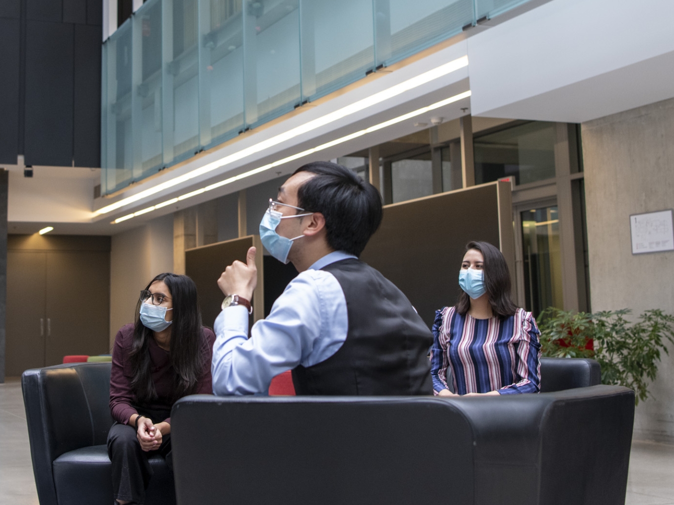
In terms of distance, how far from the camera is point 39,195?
1389 centimetres

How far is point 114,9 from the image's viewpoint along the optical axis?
1273 centimetres

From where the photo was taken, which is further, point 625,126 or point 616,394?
point 625,126

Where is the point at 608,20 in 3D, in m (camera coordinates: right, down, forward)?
(1.51, -1.32, 5.14)

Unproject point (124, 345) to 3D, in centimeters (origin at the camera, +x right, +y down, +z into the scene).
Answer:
(-77, 34, 307)

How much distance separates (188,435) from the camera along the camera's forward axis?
1368mm

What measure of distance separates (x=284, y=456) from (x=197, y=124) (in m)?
8.47

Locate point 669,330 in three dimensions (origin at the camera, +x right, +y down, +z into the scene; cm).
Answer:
(207, 49, 578)

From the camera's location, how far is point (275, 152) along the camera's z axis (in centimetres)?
832

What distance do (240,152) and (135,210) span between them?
15.1ft

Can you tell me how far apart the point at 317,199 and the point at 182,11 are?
884cm

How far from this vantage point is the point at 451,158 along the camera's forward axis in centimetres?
798

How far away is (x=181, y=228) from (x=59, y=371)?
33.6ft

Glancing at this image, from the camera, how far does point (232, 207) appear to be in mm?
11789

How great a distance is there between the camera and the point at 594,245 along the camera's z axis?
21.3ft

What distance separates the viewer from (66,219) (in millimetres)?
13974

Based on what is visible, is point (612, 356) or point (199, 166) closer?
point (612, 356)

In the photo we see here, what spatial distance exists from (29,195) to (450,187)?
847cm

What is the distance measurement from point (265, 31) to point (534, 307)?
3.43 m

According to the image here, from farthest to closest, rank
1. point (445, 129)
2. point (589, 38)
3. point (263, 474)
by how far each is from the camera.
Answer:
point (445, 129)
point (589, 38)
point (263, 474)

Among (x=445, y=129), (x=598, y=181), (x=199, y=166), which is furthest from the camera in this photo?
(x=199, y=166)

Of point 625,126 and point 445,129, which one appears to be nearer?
point 625,126

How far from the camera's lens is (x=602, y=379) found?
5664 mm
